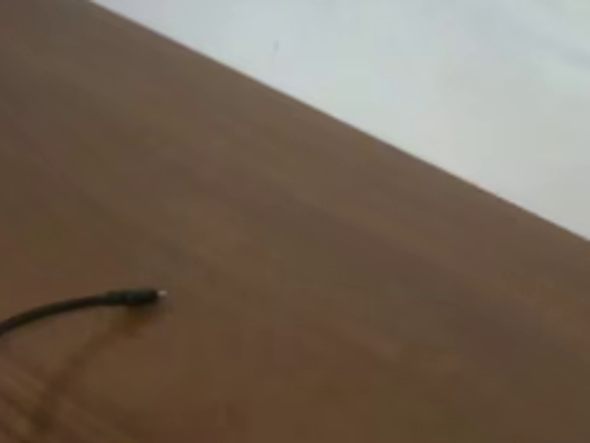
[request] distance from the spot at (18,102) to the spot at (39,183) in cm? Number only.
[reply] 10.2
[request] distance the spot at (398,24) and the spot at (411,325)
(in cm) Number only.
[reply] 27.6
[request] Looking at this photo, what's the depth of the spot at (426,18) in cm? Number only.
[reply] 61.7
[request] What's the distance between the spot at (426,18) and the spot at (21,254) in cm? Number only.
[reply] 34.5
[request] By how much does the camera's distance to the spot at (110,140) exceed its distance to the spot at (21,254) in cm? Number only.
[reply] 12.5
